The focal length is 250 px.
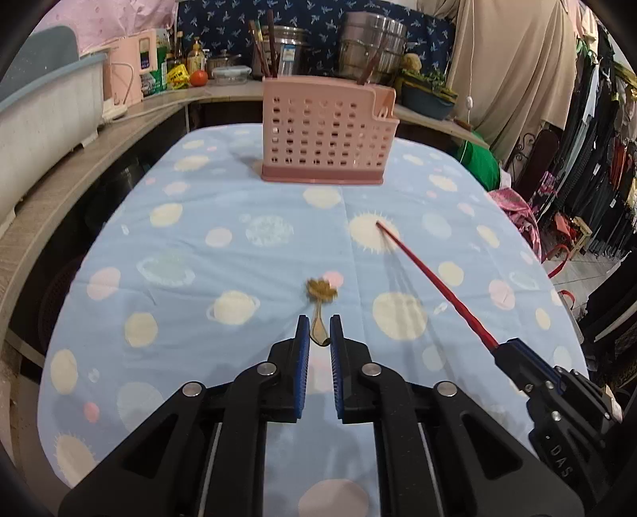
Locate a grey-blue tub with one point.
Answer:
(44, 115)

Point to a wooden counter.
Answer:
(80, 159)

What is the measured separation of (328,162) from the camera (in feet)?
1.063

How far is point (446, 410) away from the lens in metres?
0.055

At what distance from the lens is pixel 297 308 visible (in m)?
0.205

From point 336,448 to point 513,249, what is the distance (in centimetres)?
38.0

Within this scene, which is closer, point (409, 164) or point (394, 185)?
point (394, 185)

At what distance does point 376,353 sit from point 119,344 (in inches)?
8.76

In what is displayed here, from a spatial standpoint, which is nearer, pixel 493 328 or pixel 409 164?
pixel 493 328

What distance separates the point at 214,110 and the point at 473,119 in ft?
4.489

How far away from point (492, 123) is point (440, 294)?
146.8cm

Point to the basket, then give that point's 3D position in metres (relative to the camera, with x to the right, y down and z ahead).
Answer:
(327, 135), at (0.010, -0.158, 0.289)

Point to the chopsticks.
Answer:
(434,281)

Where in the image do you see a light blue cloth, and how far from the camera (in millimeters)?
[223, 254], 232 millimeters

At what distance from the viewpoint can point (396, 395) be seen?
0.064 metres

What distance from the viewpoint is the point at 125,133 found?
0.298 meters

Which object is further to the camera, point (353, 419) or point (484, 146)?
point (484, 146)

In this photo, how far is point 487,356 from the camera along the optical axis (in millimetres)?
186

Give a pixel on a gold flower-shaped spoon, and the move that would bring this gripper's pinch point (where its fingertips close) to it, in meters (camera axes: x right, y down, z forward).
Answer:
[320, 295], offset (0.001, -0.002, 0.081)

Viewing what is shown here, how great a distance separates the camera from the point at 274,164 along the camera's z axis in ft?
1.035

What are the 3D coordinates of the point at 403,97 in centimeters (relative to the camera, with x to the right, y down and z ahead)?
(33.8, -64.8, 79.1)

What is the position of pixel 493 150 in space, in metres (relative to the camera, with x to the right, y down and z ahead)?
(1.081, -0.670, 1.130)

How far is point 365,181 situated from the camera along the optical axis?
1.156ft
